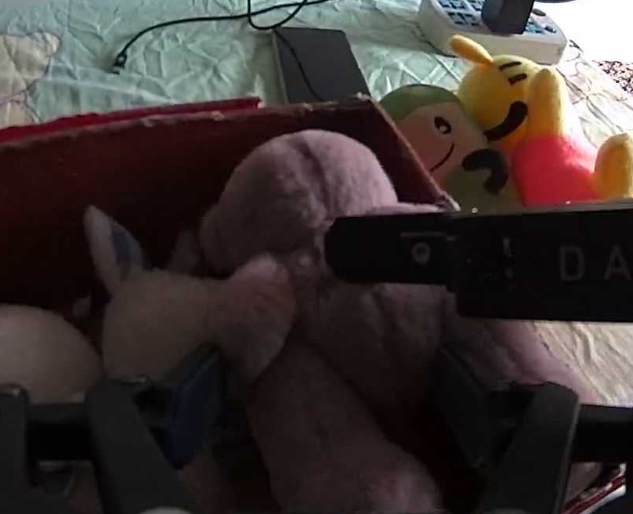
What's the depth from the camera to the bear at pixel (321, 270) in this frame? The camera sees the bear at pixel (321, 270) at a depth of 15.4 centimetres.
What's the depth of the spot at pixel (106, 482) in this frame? The camera sees the spot at pixel (106, 482) at a depth of 7.1 centimetres.
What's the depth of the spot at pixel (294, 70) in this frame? The camera sees the spot at pixel (294, 70) at a depth of 48.2 centimetres.
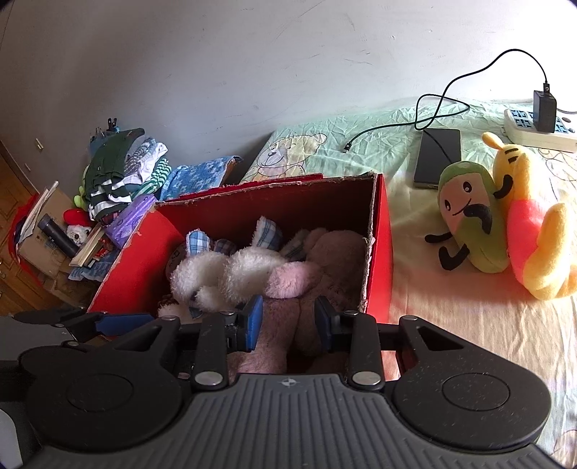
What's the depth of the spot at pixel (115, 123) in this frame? The camera sees the spot at pixel (115, 123) at a depth of 76.5 centimetres.
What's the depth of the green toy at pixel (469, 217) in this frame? The camera sees the green toy at pixel (469, 217) at a depth of 22.2 centimetres.
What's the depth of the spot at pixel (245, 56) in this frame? The camera sees the spot at pixel (245, 56) at a depth of 53.0 centimetres.
